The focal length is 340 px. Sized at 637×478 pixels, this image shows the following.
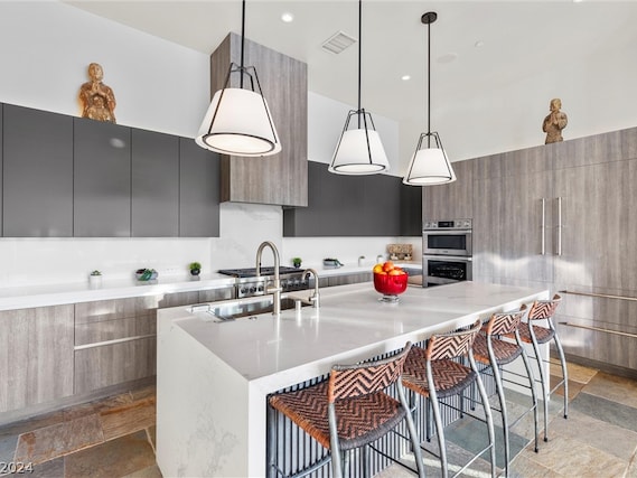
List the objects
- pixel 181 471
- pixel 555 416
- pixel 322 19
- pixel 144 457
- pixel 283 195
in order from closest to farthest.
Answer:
pixel 181 471, pixel 144 457, pixel 555 416, pixel 322 19, pixel 283 195

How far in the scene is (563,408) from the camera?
251 cm

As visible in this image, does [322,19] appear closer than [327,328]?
No

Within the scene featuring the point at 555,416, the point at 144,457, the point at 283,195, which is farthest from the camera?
the point at 283,195

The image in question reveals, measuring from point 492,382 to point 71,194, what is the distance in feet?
12.1

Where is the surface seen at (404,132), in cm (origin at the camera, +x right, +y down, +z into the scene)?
(146, -180, 567)

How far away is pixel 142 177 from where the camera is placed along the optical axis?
304 cm

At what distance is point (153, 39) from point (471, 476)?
4.42 metres

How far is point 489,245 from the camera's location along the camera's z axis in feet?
12.8

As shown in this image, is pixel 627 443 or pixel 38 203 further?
pixel 38 203

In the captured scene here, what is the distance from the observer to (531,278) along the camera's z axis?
11.7 feet

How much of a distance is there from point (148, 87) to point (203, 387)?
3.14m

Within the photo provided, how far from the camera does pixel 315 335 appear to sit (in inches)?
58.7

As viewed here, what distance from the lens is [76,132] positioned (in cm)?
272

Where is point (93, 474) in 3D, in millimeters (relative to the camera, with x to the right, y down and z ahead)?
(-1256, 1313, 1890)

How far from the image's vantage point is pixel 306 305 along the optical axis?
216 centimetres

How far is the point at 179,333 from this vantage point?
1559 mm

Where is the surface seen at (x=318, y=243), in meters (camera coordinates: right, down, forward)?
(0.00, 0.06, 4.74)

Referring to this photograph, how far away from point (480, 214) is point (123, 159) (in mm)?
3804

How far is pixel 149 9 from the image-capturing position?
299 cm

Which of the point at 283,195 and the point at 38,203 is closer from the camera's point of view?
the point at 38,203

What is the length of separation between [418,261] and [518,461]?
11.9ft

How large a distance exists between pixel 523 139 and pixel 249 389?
15.0 ft
